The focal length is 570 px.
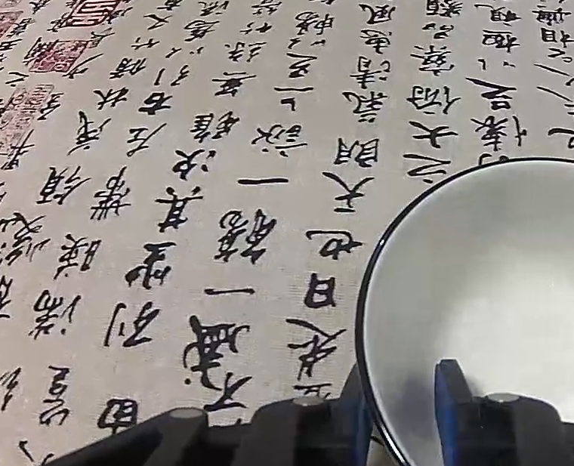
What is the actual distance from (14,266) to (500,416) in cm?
20.3

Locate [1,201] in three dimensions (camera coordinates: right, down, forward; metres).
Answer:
(-0.138, -0.015, 0.246)

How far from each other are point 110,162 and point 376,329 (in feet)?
0.550

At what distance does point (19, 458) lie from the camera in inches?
6.81

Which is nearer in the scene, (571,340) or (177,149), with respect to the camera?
(571,340)

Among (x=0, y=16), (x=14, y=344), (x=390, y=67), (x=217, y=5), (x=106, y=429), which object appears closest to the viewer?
(x=106, y=429)

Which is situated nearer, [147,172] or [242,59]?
[147,172]

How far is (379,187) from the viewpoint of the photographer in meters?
0.229

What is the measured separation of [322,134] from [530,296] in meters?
0.124

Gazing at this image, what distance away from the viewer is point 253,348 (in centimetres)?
19.1

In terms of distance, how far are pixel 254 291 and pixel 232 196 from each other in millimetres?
47

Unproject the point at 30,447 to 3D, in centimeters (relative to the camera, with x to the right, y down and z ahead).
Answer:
(-9.4, 7.3, 17.5)

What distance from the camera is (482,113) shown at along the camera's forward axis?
252mm

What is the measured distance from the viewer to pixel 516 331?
159 mm

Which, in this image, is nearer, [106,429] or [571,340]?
[571,340]

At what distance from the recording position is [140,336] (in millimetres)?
198

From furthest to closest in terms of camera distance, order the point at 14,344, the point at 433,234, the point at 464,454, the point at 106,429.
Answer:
1. the point at 14,344
2. the point at 106,429
3. the point at 433,234
4. the point at 464,454

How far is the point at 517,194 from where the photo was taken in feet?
0.507

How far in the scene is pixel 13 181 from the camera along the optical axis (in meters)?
0.252

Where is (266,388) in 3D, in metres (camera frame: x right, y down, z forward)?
(-0.008, 0.051, 0.182)

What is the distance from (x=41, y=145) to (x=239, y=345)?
154 millimetres

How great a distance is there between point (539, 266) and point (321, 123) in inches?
5.00

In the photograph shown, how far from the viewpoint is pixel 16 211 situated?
240mm
